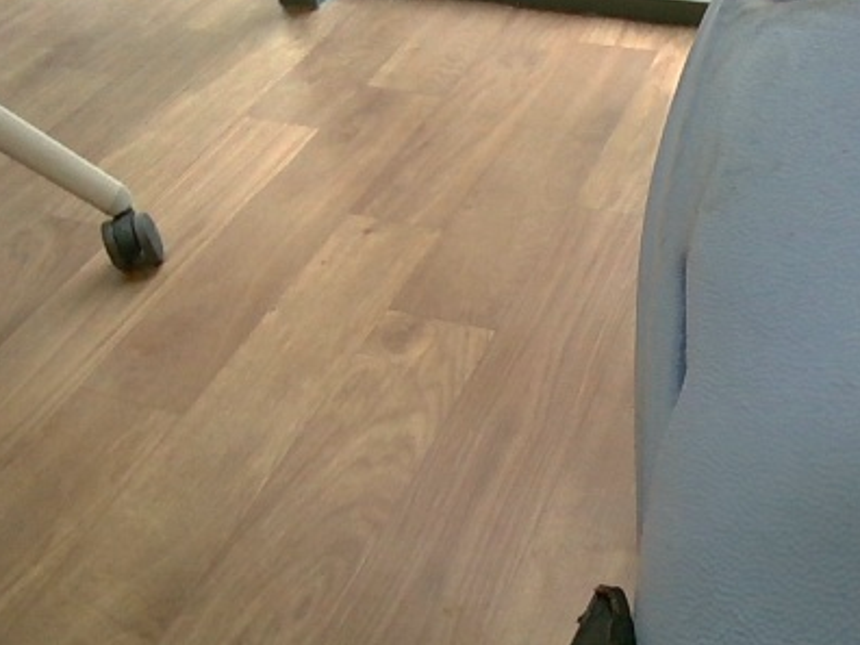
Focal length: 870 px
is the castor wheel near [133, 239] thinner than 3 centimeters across No.
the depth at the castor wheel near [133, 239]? 0.841 meters.
